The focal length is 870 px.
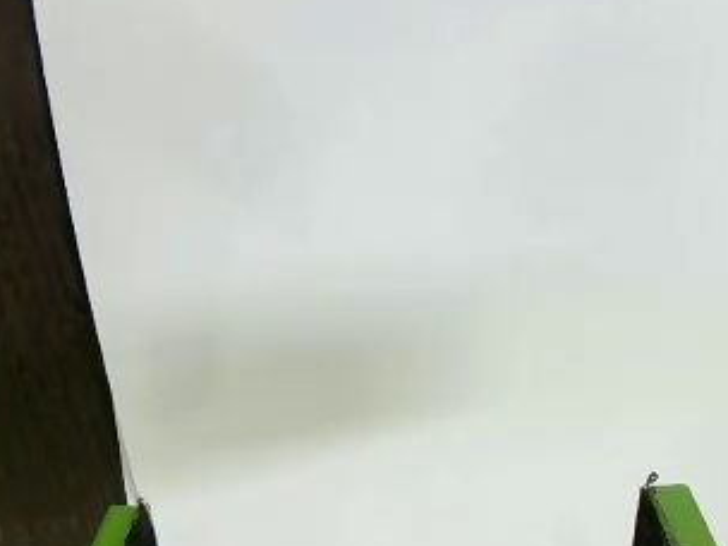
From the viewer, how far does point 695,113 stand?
0.664ft

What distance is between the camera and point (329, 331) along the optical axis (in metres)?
0.181

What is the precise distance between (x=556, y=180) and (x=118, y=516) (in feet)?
0.388

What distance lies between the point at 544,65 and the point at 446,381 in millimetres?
75

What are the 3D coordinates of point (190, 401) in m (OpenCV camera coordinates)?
(-0.035, 0.026, 0.174)

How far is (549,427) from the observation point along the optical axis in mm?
217

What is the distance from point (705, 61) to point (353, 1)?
95 millimetres

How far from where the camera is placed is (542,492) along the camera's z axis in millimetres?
226

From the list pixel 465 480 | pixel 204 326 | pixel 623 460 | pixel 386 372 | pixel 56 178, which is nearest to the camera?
pixel 56 178

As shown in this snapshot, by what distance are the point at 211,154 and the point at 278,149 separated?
0.043ft

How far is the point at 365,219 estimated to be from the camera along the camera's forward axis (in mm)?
175

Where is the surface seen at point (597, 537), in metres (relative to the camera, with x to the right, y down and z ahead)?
(0.069, 0.079, 0.243)

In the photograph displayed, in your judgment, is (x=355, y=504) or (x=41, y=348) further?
(x=355, y=504)

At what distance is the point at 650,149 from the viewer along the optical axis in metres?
0.200

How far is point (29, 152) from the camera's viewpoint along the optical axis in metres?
0.144

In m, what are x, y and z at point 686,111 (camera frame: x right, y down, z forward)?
(0.080, -0.039, 0.201)

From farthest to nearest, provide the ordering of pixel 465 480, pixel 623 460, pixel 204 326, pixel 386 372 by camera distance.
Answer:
pixel 623 460 > pixel 465 480 > pixel 386 372 > pixel 204 326

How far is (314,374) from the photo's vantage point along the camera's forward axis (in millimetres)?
183

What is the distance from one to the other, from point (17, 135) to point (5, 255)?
22mm

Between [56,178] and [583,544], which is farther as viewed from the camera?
[583,544]

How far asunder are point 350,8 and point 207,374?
0.256ft

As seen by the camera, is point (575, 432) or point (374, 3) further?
point (575, 432)

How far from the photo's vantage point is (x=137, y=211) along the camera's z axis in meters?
0.156
